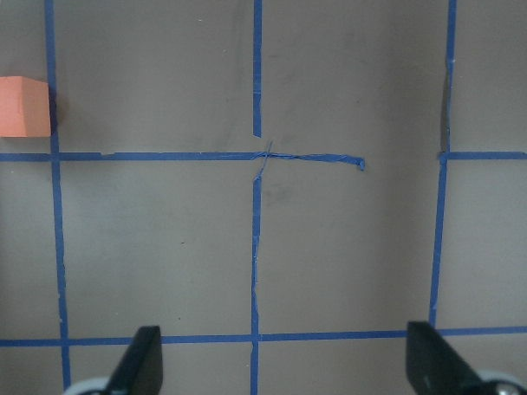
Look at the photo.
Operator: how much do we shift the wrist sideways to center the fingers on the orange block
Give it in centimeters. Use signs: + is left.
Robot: 26.6
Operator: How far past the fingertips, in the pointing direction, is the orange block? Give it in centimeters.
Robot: 26.8
